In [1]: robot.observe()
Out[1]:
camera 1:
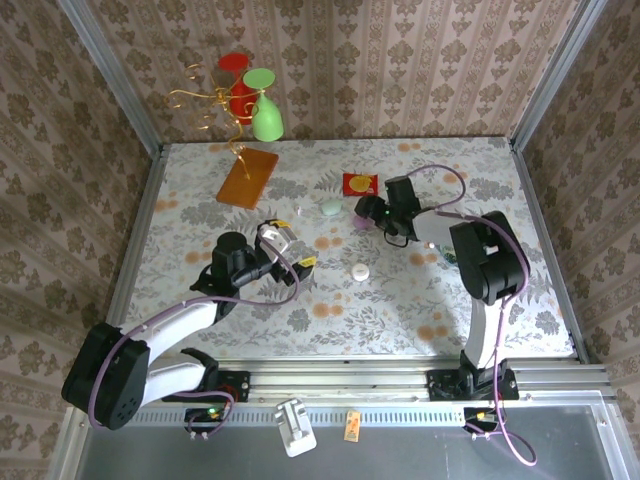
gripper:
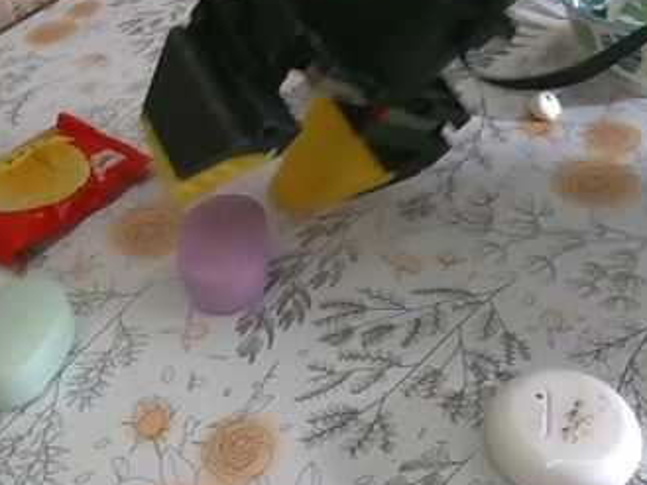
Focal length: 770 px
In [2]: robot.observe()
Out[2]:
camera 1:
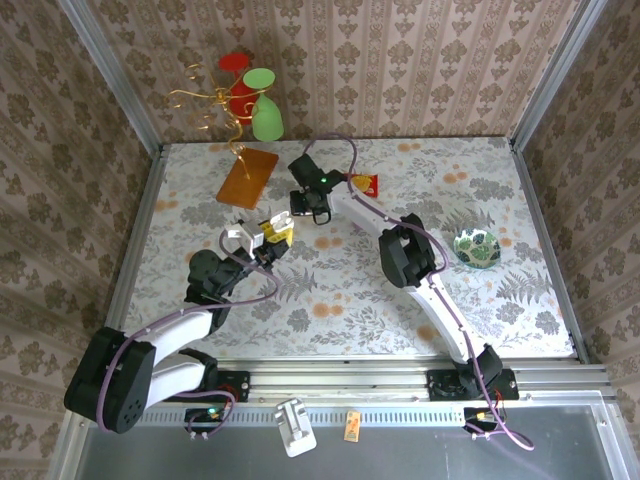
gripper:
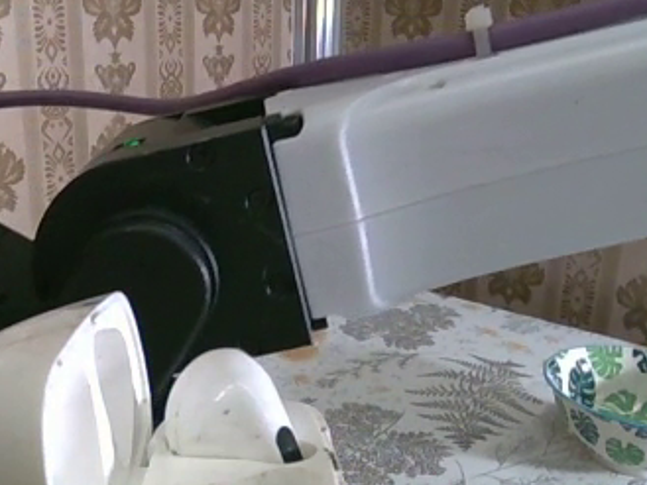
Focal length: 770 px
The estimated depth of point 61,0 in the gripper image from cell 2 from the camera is 630 mm.
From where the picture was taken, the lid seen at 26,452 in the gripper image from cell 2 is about 54 mm away.
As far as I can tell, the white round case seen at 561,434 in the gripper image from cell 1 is 260 mm from the camera.
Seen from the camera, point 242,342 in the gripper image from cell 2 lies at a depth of 190 mm.
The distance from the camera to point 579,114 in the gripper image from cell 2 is 191 mm.
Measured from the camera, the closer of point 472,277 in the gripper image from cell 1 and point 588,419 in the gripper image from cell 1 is point 588,419 in the gripper image from cell 1.
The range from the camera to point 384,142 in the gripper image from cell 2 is 187 mm.
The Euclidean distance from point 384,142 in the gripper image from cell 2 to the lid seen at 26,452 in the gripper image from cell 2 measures 143 mm.
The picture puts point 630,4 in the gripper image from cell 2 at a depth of 207 mm.
